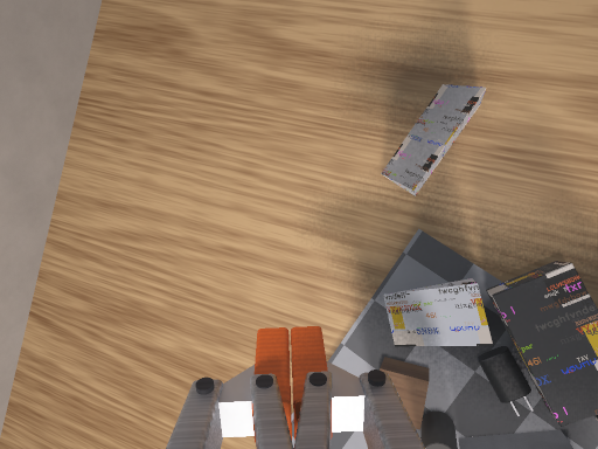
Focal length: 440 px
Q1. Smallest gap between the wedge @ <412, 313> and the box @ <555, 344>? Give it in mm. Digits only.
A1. 10

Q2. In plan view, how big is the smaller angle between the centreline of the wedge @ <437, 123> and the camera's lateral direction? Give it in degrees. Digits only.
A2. 55

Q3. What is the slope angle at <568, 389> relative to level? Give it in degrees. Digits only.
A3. 0

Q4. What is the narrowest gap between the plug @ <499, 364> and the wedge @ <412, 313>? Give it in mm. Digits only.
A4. 16

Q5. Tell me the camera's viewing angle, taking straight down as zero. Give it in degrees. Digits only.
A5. 17

